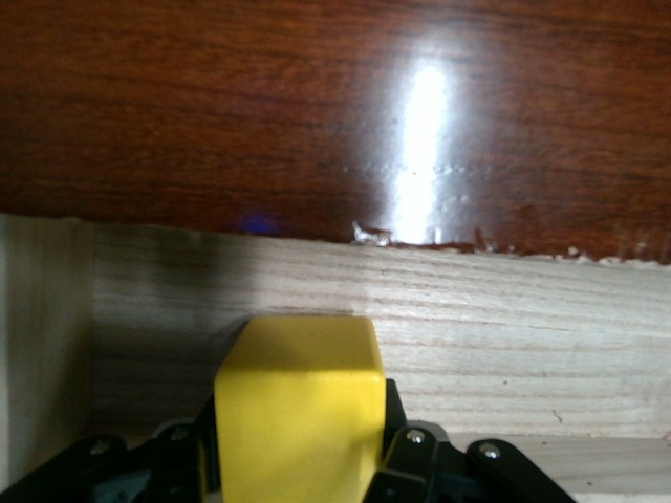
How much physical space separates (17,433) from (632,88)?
185mm

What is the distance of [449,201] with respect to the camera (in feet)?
0.273

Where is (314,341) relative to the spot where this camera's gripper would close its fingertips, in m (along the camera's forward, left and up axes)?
(-0.024, -0.002, 0.029)

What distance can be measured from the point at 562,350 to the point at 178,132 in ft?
0.631

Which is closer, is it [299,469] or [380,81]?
[380,81]

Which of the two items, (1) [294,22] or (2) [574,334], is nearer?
(1) [294,22]

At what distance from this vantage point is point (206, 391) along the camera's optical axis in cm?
17.1

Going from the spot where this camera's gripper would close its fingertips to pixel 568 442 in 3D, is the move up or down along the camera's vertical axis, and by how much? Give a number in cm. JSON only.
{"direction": "down", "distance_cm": 3.2}

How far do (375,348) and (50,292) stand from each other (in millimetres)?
107

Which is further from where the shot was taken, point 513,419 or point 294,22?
point 513,419

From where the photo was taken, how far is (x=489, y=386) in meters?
0.189

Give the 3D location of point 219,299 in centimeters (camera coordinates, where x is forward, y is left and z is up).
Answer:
(16.6, 4.9, -1.9)

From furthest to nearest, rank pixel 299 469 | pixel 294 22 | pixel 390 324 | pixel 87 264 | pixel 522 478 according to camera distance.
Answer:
pixel 390 324 → pixel 87 264 → pixel 299 469 → pixel 522 478 → pixel 294 22

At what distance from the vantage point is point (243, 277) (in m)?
0.166

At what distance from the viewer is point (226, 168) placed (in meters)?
0.077

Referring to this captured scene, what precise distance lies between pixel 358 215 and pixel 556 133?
4.6 centimetres

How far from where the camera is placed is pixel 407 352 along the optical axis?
0.593 feet

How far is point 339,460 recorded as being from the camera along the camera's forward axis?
12.1 cm

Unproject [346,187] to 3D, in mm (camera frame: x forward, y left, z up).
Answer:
(80, -2, 13)

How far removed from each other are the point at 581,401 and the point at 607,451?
0.024 meters

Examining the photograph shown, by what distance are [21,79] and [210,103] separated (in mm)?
32

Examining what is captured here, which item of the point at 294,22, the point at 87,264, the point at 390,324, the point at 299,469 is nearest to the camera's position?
the point at 294,22

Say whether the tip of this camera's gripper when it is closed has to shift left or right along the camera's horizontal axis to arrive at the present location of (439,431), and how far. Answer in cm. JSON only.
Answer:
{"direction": "right", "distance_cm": 4.0}

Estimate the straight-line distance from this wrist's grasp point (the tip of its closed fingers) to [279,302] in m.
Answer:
0.042

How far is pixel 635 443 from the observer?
0.200 meters

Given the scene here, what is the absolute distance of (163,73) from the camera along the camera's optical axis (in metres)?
0.073

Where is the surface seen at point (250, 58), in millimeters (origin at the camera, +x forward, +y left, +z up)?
(75, 16, 36)
